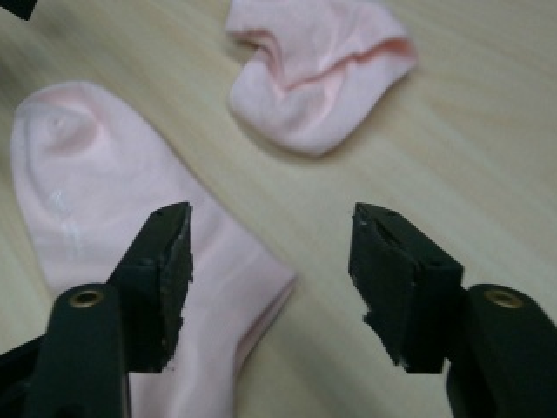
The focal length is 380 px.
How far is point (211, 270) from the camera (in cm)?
15.6
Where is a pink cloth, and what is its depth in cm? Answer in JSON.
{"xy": [333, 56], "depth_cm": 18.6}
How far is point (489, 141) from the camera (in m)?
0.173
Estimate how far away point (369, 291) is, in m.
0.083
